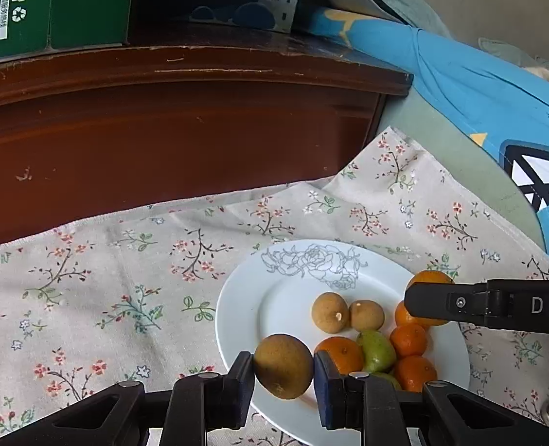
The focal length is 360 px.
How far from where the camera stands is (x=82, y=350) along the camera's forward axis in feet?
0.692

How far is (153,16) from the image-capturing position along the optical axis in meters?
0.449

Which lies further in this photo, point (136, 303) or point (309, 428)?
point (136, 303)

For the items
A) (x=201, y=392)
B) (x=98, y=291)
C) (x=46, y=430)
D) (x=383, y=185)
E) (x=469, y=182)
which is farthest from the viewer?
(x=383, y=185)

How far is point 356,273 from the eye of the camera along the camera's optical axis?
1.052ft

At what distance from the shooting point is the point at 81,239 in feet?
0.945

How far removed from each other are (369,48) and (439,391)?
0.449 metres

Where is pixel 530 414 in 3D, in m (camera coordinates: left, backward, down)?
(-0.221, -0.221, 0.156)

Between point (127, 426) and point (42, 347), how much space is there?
190 mm

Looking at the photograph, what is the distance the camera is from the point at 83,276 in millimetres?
263

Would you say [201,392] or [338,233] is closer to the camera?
[201,392]

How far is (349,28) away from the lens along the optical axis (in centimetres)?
45.1

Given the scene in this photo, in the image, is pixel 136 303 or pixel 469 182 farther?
pixel 469 182

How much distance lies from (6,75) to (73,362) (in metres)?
0.205

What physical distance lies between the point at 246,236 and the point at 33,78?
0.740 feet

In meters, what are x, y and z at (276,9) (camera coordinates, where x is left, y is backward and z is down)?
(0.000, -0.458, -0.308)

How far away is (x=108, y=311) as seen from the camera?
24.1 cm

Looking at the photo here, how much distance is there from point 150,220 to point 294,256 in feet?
0.445

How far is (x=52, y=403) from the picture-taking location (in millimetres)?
175

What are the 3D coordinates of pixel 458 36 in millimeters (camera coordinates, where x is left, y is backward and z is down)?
(-504, -831, -546)

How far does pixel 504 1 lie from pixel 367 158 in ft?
3.374

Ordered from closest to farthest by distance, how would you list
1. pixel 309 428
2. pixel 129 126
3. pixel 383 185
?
pixel 309 428 < pixel 129 126 < pixel 383 185

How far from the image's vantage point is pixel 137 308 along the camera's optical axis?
25.1cm
